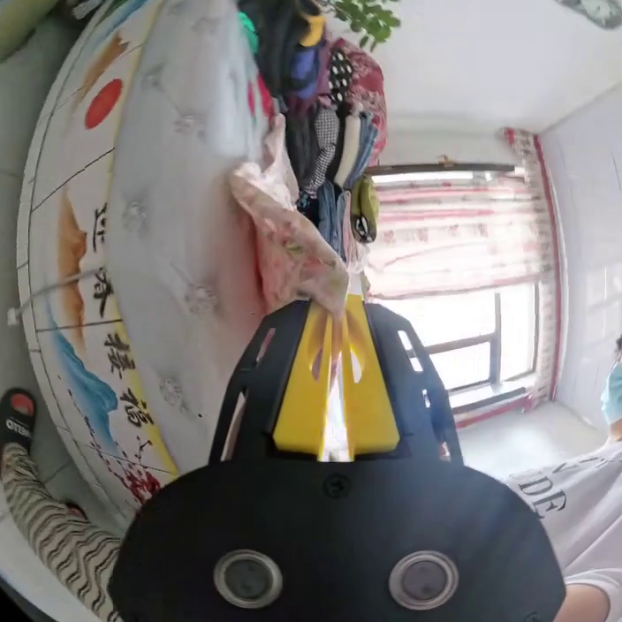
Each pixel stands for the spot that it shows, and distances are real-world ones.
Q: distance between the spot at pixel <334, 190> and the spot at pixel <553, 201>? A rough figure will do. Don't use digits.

Two hundred seventy-one centimetres

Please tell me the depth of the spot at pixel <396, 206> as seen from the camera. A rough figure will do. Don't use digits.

One hundred ninety-four centimetres

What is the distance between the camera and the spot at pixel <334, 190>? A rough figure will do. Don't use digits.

Ninety-one centimetres

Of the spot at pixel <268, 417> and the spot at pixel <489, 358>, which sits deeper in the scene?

The spot at pixel <489, 358>

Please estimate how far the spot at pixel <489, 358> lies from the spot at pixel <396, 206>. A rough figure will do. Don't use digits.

Two hundred seven centimetres

